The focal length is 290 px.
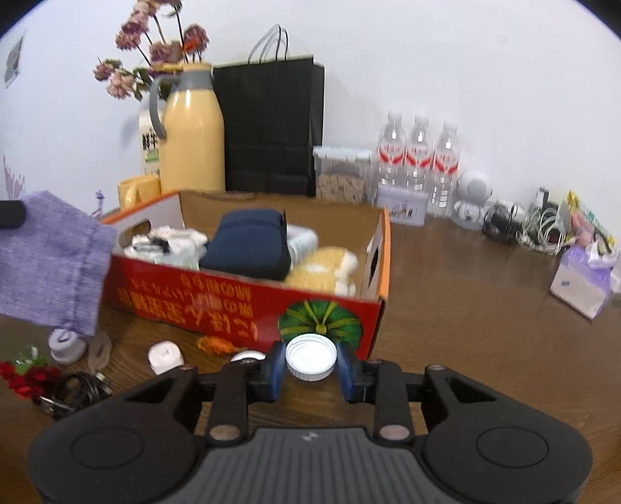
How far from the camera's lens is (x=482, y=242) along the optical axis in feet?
1.66

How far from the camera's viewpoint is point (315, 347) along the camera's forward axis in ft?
0.44

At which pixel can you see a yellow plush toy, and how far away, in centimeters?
(322, 271), 23.0 centimeters

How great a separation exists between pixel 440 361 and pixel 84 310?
0.30 meters

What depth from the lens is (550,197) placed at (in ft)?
1.71

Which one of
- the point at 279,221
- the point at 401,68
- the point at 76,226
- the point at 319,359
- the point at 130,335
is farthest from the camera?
the point at 401,68

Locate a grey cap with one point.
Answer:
[66, 345]

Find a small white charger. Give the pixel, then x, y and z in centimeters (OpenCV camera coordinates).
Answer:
[165, 357], at (-11.3, 6.0, 19.9)

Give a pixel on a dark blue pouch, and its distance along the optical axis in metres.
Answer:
(248, 242), 0.228 metres

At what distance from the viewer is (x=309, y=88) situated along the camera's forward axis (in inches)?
18.81

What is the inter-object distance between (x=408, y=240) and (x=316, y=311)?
0.34m

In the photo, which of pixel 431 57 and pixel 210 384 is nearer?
pixel 210 384

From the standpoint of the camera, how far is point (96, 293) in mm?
181

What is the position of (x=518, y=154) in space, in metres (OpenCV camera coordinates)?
(0.499, -0.302, 0.513)

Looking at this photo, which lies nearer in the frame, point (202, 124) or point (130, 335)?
point (130, 335)

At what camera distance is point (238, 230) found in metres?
0.25

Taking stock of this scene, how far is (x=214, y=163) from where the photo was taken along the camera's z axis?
0.51m

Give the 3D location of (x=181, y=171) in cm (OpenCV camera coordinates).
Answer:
(-24.7, -20.6, 48.3)

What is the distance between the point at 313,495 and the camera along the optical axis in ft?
0.13

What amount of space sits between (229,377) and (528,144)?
2.530ft

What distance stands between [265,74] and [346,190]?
31.2cm

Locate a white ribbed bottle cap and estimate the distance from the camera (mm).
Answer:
[311,357], 129 mm

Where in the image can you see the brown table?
[466,310]
